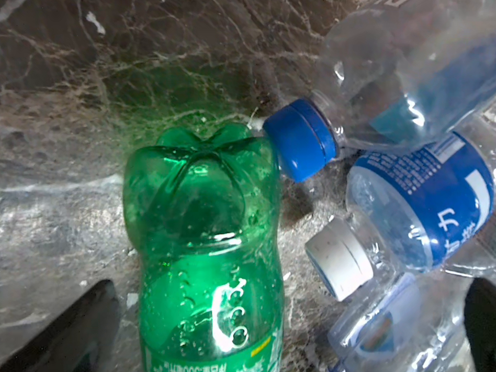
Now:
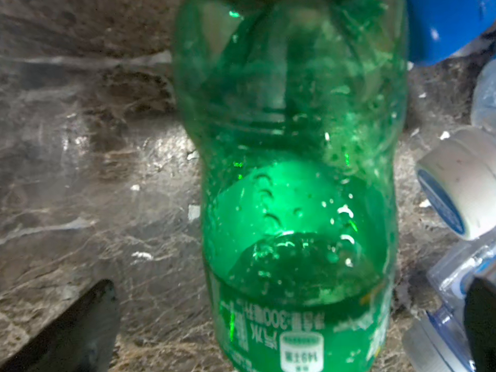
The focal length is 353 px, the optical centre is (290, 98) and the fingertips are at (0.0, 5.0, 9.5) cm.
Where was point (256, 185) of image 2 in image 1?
[178, 277]
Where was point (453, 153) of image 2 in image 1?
[325, 237]
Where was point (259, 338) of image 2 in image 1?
out of view
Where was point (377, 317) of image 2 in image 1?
[266, 365]
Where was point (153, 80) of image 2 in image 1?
[103, 197]
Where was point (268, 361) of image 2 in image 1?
out of view
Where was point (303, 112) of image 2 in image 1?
[207, 231]
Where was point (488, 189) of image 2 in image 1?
[347, 263]
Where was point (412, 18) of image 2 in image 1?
[282, 156]
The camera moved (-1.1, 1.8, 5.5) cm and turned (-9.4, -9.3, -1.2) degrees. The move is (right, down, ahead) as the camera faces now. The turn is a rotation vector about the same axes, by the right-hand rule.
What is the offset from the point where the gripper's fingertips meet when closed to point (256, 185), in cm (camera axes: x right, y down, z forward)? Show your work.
Same point in image 1: (178, 277)
Lens distortion: small, but non-square pixels can throw off triangulation
Depth ≈ 8.4 cm
Right of the camera ≈ -0.8 cm
Down from the camera ≈ 1.9 cm
Offset = (right, down, depth) - fingertips = (-0.8, 1.9, 8.4) - (0.0, 5.0, 9.5) = (-0.8, -3.1, -1.1) cm
Between the fingers? no
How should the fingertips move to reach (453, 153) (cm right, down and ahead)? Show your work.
Same point in image 1: (325, 237)
Lens distortion: small
Without the rotation = (325, 237) rotated by (9.4, 9.3, 1.2) degrees = (379, 178)
Shift in x = 379 - 453 = -74 px
Pixels from centre = 379 - 290 = 89 px
Depth = (focal length · move right - pixels from centre · move ahead) / shift = (353 · (-1.1) - 89 · 5.5) / (-74) = (-388.3 - 489.5) / (-74) = -877.8 / (-74) = 11.9 cm
Right of the camera = (x - centre x) · depth / focal length = (453 - 290) · 11.9 / 353 = 5.5 cm
Down from the camera = (y - centre y) · depth / focal length = (153 - 98) · 11.9 / 353 = 1.9 cm
Offset = (right, down, depth) - fingertips = (5.5, 1.9, 11.9) - (0.0, 5.0, 9.5) = (5.5, -3.1, 2.4) cm
Between the fingers? no
